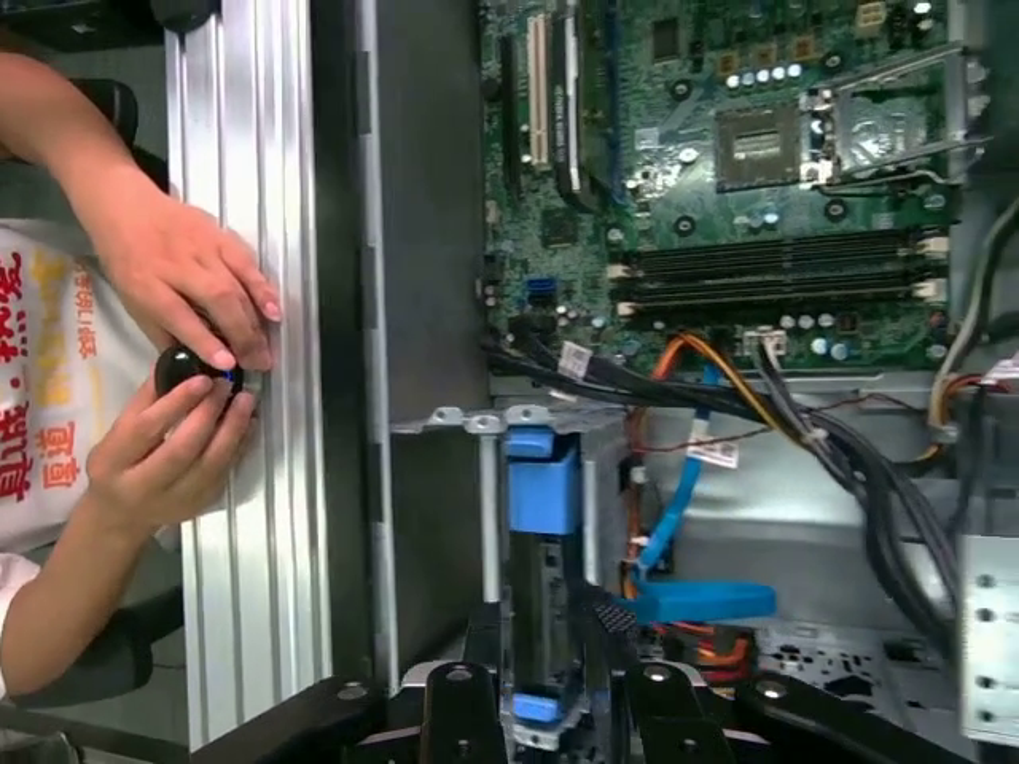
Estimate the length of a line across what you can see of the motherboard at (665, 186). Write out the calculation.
Actual size ≈ 24.8 cm
Opposite edges: (486, 186), (957, 186)
Apparent size = 957 - 486 = 471 px
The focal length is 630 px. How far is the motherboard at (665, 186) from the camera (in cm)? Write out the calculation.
Distance = focal length · actual size / apparent size = 630 · 24.8 / 471 = 33.2 cm
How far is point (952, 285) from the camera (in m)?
0.305
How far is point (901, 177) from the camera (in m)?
0.296
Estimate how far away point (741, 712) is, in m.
0.107
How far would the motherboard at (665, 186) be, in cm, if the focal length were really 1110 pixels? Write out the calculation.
Distance = focal length · actual size / apparent size = 1110 · 24.8 / 471 = 58.4 cm
